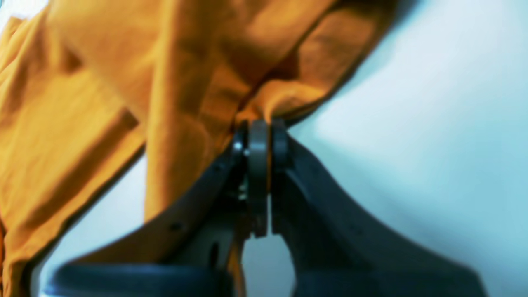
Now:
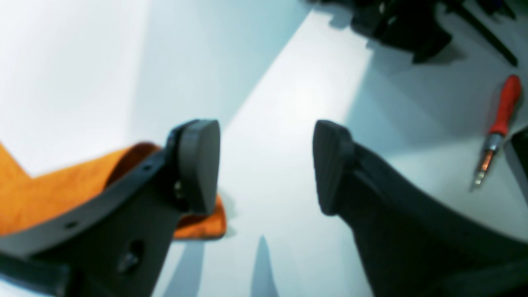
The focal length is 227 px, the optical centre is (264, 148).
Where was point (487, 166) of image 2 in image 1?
out of view
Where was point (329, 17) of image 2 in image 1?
out of view
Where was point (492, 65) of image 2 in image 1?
out of view
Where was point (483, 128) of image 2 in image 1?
out of view
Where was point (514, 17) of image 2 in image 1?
out of view
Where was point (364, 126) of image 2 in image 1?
out of view
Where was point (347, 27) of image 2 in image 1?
out of view
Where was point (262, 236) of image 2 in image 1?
out of view
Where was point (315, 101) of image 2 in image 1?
out of view
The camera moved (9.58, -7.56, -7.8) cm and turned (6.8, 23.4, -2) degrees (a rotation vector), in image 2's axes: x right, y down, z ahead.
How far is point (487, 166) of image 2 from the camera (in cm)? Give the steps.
In image 1: out of view, so can't triangulate
Estimated depth ≈ 22.3 cm
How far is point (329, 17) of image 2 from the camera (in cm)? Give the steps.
In image 1: out of view, so can't triangulate
Estimated depth ≈ 26.2 cm
